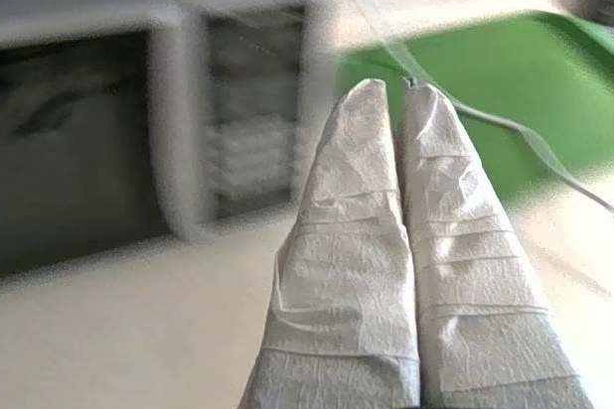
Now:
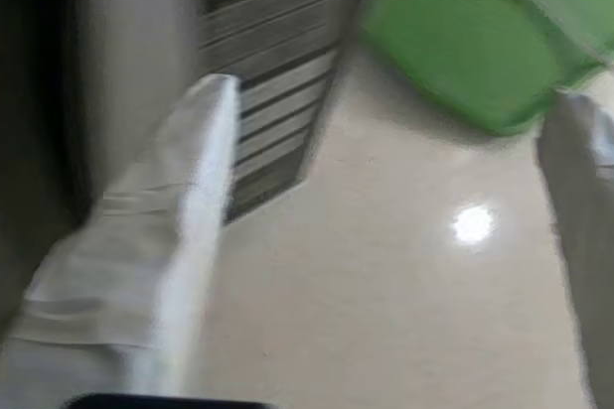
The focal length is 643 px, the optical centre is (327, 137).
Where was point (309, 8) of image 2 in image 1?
[275, 92]
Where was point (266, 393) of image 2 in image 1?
[250, 318]
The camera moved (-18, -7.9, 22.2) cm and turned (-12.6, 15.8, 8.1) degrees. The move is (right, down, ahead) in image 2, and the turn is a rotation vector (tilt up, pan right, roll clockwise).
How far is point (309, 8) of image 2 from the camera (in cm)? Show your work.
In image 1: (275, 92)
Lens distortion: small
Without the rotation = (275, 92) rotated by (12.6, -15.8, -8.1) degrees = (64, -41)
Disparity in x = 64 - 309 = -245 px
Pixels from centre = 64 - 327 = -263 px
Depth = (focal length * move right - pixels from centre * move ahead) / disparity = (643 * (-18) - (-263) * 22.2) / (-245) = (-11574 - (-5838.6)) / (-245) = -5735.4 / (-245) = 23.4 cm
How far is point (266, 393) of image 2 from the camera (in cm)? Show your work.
In image 1: (250, 318)
Lens distortion: small
Without the rotation = (250, 318) rotated by (12.6, -15.8, -8.1) degrees = (84, 201)
Disparity in y = 201 - 393 = -192 px
Pixels from centre = 201 - 137 = 64 px
Depth = (focal length * move down - pixels from centre * move ahead) / disparity = (643 * (-7.9) - 64 * 22.2) / (-192) = (-5079.7 - 1420.8) / (-192) = -6500.5 / (-192) = 33.9 cm
